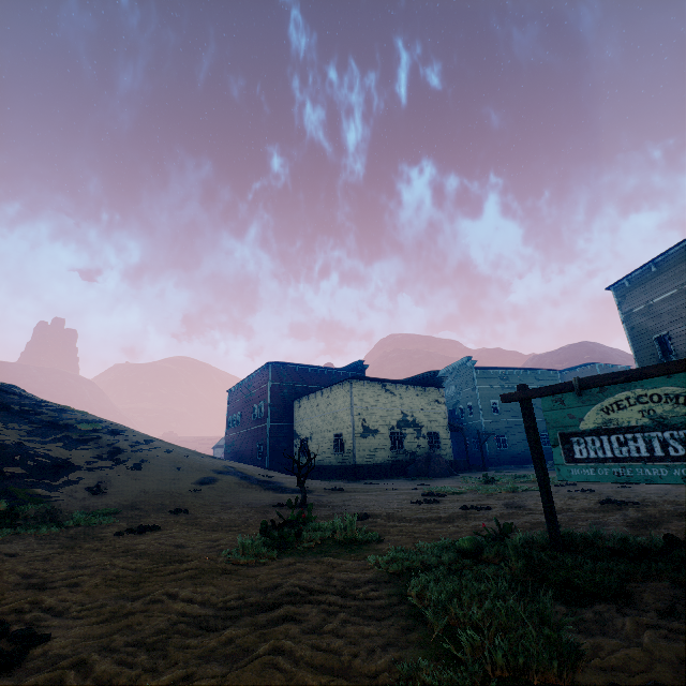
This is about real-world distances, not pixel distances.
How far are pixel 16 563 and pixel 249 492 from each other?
860 cm

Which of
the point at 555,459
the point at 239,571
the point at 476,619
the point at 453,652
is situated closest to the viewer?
the point at 453,652

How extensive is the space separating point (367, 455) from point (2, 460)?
62.4 feet

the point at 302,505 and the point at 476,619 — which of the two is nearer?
the point at 476,619

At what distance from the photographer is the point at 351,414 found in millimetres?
25062

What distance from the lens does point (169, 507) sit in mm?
10922

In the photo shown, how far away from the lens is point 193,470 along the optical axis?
1608cm

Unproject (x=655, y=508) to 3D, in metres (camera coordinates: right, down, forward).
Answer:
(6.69, 3.54, 7.34)

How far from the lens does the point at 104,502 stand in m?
11.2

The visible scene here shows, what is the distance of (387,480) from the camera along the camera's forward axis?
22.0m

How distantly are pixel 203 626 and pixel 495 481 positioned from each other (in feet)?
52.2

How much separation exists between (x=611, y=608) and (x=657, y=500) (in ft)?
26.1

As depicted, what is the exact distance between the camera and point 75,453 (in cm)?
1477

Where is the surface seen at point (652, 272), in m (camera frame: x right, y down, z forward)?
(17.41, -3.95, 19.31)

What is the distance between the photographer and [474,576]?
3760 millimetres

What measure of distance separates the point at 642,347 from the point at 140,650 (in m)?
25.9

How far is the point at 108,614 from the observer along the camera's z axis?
10.8 ft

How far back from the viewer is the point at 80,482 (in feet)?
41.0

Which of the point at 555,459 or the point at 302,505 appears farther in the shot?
the point at 302,505

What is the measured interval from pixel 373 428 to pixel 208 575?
72.0ft

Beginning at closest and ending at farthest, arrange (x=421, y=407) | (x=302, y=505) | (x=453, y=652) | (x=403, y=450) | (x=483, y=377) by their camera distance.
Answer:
1. (x=453, y=652)
2. (x=302, y=505)
3. (x=403, y=450)
4. (x=421, y=407)
5. (x=483, y=377)

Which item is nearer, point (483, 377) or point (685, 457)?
point (685, 457)

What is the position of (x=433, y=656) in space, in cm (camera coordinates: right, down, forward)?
(62, 215, 235)
